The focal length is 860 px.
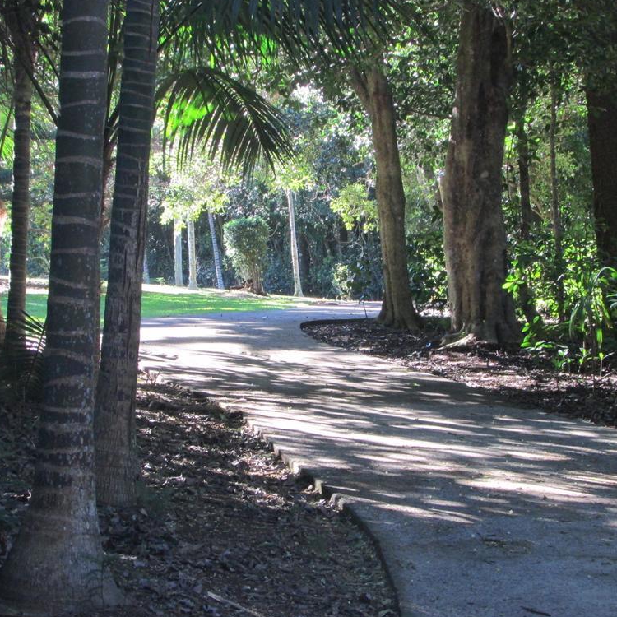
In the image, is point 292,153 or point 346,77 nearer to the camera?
point 292,153

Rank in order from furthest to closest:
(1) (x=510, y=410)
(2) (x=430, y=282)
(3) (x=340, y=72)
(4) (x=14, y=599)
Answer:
(2) (x=430, y=282) > (3) (x=340, y=72) > (1) (x=510, y=410) > (4) (x=14, y=599)

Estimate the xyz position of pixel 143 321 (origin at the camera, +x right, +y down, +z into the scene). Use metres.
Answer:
(-4.01, 0.31, 20.89)

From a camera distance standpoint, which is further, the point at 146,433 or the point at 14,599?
the point at 146,433

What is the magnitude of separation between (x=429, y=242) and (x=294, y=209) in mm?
24488

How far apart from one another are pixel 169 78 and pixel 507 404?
511cm

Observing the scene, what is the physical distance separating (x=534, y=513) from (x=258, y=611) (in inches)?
89.9

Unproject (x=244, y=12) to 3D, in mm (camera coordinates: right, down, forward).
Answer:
(-434, -2011, 5847)

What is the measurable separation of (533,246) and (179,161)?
249 inches

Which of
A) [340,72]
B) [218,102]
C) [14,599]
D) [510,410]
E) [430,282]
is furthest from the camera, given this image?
[430,282]

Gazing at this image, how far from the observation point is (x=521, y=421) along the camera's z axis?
8562mm

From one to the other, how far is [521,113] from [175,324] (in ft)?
29.6

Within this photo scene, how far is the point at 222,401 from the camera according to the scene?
372 inches

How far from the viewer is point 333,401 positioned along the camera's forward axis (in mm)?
9686

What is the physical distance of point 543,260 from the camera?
1171 centimetres

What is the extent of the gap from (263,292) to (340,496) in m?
31.1

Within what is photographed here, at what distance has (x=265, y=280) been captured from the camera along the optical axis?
45470 mm

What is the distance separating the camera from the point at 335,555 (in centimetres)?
498

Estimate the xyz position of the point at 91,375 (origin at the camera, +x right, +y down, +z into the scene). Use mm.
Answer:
(-915, 283, 3626)

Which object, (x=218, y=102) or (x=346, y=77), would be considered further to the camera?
(x=346, y=77)

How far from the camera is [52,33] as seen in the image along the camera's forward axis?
6.77 m

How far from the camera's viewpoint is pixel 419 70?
51.7 feet

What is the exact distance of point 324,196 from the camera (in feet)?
129
